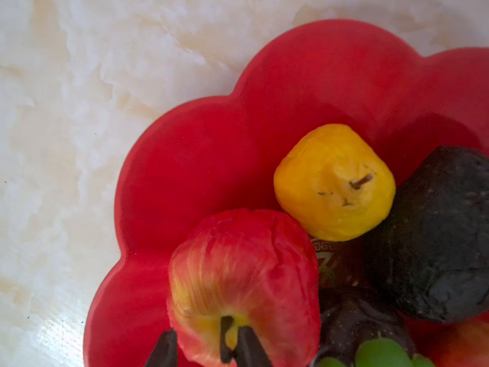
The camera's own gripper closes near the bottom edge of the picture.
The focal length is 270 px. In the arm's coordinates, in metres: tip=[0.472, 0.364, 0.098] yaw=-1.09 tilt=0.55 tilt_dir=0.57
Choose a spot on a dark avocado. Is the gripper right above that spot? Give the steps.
Dark avocado: pixel (447, 234)
Where the gripper would land: (209, 334)
Error right in the image ≈ 0.100 m
Error up in the image ≈ 0.036 m
Image right, in the arm's axes = (cos(yaw), sin(yaw)) = (cos(-1.09), sin(-1.09)) = (0.462, -0.887)
Image up, in the arm's axes = (-sin(yaw), cos(yaw)) = (0.887, 0.462)
Move = error right · image right + error up · image up = 0.100 · (0.462, -0.887) + 0.036 · (0.887, 0.462) = (0.078, -0.072) m
Target = tip + move = (0.472, 0.364) + (0.078, -0.072) = (0.550, 0.292) m
Length of the move = √(0.078² + (-0.072)²) = 0.106 m
Lined up (within 0.02 m)? 0.106 ≥ 0.02, so no
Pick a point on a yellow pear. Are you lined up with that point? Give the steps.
Yellow pear: pixel (332, 182)
Where the gripper would land: (209, 334)
Error right in the image ≈ 0.053 m
Error up in the image ≈ 0.056 m
Image right, in the arm's axes = (cos(yaw), sin(yaw)) = (cos(-1.09), sin(-1.09)) = (0.462, -0.887)
Image up, in the arm's axes = (-sin(yaw), cos(yaw)) = (0.887, 0.462)
Move = error right · image right + error up · image up = 0.053 · (0.462, -0.887) + 0.056 · (0.887, 0.462) = (0.074, -0.021) m
Target = tip + move = (0.472, 0.364) + (0.074, -0.021) = (0.546, 0.343) m
Length of the move = √(0.074² + (-0.021)²) = 0.077 m
Lined up (within 0.02 m)? 0.077 ≥ 0.02, so no
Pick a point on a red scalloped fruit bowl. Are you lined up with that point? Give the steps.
Red scalloped fruit bowl: pixel (332, 60)
Where the gripper would land: (209, 334)
Error right in the image ≈ 0.056 m
Error up in the image ≈ 0.111 m
Image right, in the arm's axes = (cos(yaw), sin(yaw)) = (cos(-1.09), sin(-1.09)) = (0.462, -0.887)
Image up, in the arm's axes = (-sin(yaw), cos(yaw)) = (0.887, 0.462)
Move = error right · image right + error up · image up = 0.056 · (0.462, -0.887) + 0.111 · (0.887, 0.462) = (0.124, 0.002) m
Target = tip + move = (0.472, 0.364) + (0.124, 0.002) = (0.596, 0.366) m
Length of the move = √(0.124² + 0.002²) = 0.124 m
Lined up (within 0.02 m)? 0.124 ≥ 0.02, so no
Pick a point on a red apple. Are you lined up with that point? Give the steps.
Red apple: pixel (245, 275)
Where the gripper would land: (209, 334)
Error right in the image ≈ 0.012 m
Error up in the image ≈ 0.022 m
Image right, in the arm's axes = (cos(yaw), sin(yaw)) = (cos(-1.09), sin(-1.09)) = (0.462, -0.887)
Image up, in the arm's axes = (-sin(yaw), cos(yaw)) = (0.887, 0.462)
Move = error right · image right + error up · image up = 0.012 · (0.462, -0.887) + 0.022 · (0.887, 0.462) = (0.025, 0.000) m
Target = tip + move = (0.472, 0.364) + (0.025, 0.000) = (0.497, 0.364) m
Length of the move = √(0.025² + 0.000²) = 0.025 m
Lined up (within 0.02 m)? 0.025 ≥ 0.02, so no
